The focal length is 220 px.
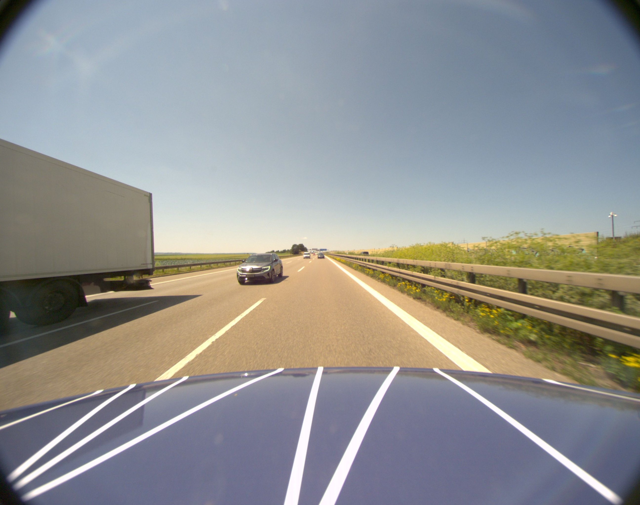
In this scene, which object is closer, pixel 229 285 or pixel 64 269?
pixel 64 269

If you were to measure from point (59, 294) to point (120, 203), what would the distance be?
3136 millimetres

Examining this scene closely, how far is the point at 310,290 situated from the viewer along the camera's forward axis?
10.1 meters

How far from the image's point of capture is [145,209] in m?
8.29

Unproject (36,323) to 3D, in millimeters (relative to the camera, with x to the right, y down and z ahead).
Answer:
(-7657, 1832, 6044)

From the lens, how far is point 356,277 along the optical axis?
541 inches

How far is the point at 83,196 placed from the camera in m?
6.11

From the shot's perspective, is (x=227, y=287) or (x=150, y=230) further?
(x=227, y=287)

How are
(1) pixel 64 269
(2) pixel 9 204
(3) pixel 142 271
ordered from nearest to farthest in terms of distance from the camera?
1. (2) pixel 9 204
2. (1) pixel 64 269
3. (3) pixel 142 271

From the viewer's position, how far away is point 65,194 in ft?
18.6

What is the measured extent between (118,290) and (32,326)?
2.77 m

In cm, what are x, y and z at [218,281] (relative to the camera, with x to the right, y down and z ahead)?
(-648, 170, 1422)

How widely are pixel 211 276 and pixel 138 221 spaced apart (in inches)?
419

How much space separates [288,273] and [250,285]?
6.67m

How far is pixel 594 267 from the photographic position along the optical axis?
13.4ft

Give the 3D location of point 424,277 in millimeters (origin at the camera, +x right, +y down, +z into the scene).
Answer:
(3503, 767, 7615)

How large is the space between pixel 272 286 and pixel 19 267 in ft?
25.8

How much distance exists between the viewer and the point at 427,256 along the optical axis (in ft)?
25.3

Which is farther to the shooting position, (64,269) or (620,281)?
(64,269)

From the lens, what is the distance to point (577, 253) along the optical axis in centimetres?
409

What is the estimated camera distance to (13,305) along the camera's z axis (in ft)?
15.3

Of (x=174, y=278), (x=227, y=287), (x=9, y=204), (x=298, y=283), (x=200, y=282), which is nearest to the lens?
(x=9, y=204)

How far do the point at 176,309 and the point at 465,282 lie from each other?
391 inches
